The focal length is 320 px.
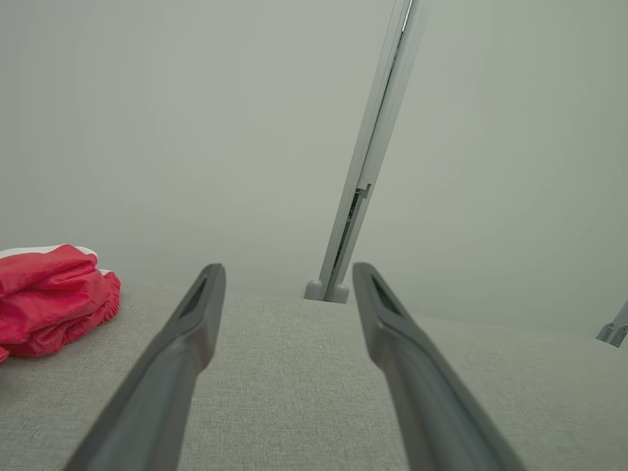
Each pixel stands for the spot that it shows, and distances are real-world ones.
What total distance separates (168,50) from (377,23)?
1.316 feet

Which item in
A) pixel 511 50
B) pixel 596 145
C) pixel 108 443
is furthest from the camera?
pixel 596 145

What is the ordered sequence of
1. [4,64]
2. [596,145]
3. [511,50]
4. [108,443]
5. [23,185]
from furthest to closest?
[596,145] > [511,50] > [23,185] > [4,64] > [108,443]

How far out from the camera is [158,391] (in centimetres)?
6.3

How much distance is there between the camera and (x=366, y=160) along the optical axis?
726 millimetres

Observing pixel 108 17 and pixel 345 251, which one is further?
pixel 345 251

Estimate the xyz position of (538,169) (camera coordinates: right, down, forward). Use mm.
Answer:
(543, -159, 797)

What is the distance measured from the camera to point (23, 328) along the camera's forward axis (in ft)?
0.729

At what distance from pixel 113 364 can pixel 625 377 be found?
708mm

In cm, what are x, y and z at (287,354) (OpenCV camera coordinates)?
(-2.7, 12.4, 32.4)

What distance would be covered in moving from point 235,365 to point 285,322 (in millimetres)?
105

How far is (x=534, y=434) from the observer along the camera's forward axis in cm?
30.8

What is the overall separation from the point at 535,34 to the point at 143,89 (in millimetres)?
805

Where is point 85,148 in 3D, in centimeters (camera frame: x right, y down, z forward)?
(-45.2, -17.4, 60.9)

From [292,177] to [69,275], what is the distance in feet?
1.640

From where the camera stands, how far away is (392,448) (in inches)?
9.79

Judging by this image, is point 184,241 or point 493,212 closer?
point 184,241

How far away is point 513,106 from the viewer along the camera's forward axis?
735 millimetres

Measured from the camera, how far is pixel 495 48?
2.248 feet

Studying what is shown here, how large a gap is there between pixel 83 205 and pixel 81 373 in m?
0.531

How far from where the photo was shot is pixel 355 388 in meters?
0.300

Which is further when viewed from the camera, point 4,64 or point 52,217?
point 52,217

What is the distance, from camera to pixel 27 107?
56.5 centimetres
